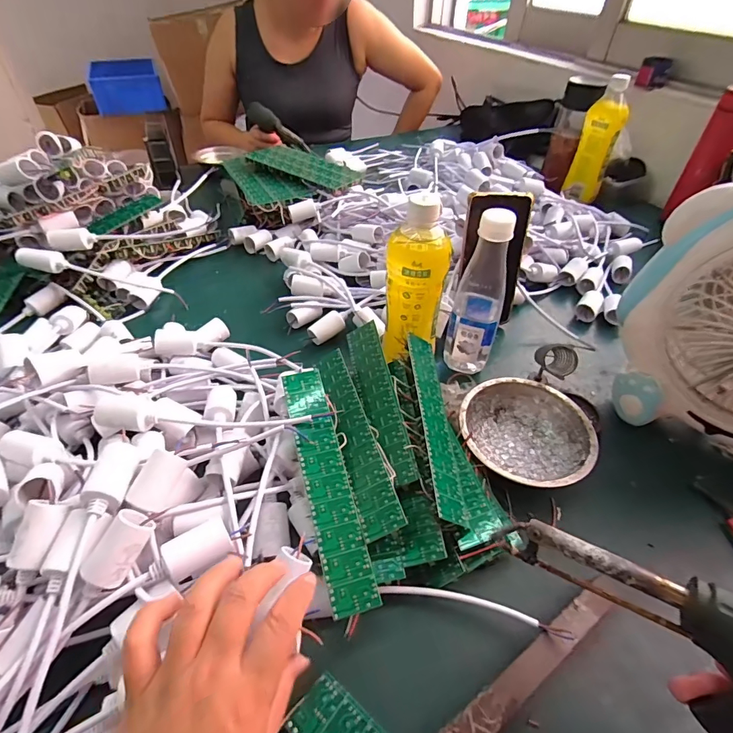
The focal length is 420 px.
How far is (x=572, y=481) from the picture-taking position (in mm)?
372

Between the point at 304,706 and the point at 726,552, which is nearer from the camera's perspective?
the point at 304,706

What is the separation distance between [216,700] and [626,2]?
130.6cm

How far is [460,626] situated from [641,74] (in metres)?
1.040

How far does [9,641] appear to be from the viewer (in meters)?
0.270

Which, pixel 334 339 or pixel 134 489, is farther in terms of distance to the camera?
pixel 334 339

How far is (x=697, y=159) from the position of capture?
0.751 metres

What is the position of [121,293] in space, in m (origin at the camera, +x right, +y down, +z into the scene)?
(-0.353, -0.105, 0.607)

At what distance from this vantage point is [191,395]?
448mm

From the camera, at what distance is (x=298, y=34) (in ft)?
3.286

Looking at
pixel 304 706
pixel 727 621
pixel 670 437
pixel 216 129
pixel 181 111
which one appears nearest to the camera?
pixel 727 621

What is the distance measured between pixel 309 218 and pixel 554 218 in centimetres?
42.1

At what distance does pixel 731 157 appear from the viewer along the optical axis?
2.223 feet

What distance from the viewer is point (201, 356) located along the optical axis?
1.651 feet

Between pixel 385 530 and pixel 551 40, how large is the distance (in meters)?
1.293

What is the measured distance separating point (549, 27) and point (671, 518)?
1230 millimetres

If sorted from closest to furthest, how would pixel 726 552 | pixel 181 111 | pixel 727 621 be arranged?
pixel 727 621 < pixel 726 552 < pixel 181 111

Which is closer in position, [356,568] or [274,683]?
[274,683]

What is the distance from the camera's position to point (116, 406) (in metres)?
0.365

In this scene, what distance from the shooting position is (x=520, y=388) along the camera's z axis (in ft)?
1.514

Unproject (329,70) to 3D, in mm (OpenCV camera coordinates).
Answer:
(-97, -765, 1091)

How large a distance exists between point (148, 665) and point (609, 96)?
101.6cm

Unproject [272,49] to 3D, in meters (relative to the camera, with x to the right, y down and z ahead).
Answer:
(-0.234, -0.785, 1.043)
